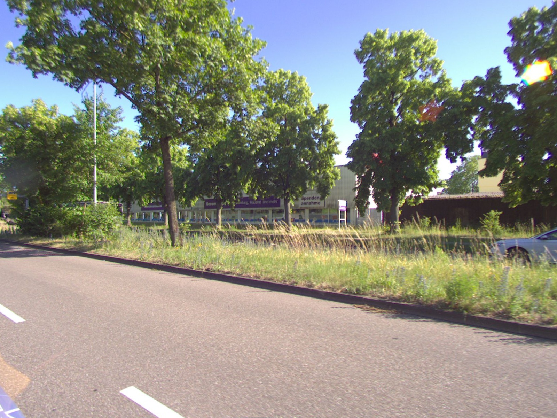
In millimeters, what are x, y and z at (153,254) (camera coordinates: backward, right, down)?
(-10515, -3848, 1362)

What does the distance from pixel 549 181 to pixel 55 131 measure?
29159mm

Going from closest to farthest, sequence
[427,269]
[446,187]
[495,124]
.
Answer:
[427,269], [495,124], [446,187]

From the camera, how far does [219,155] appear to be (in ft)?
104

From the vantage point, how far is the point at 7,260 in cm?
1105

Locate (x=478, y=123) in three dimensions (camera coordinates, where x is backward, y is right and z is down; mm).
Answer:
(-25042, 13925, -5775)

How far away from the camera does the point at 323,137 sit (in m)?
31.0

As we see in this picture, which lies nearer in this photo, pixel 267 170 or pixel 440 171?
pixel 440 171

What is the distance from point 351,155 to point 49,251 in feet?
71.8

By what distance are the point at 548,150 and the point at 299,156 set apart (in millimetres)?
16256

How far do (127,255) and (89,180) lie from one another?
30.9 ft

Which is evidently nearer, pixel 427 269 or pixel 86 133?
pixel 427 269

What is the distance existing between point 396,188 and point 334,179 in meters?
9.63

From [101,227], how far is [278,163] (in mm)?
17825

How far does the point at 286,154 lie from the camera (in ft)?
98.3

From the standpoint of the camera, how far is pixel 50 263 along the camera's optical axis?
10.3 m

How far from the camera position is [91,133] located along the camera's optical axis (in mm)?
18109

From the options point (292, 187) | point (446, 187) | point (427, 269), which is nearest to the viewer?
point (427, 269)

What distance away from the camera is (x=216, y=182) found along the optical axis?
125ft

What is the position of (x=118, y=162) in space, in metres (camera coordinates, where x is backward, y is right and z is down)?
(-19.69, -9.28, -2.64)

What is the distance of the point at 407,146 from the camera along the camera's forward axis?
24517 millimetres

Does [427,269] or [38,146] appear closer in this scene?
[427,269]

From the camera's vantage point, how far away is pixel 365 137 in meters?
25.9
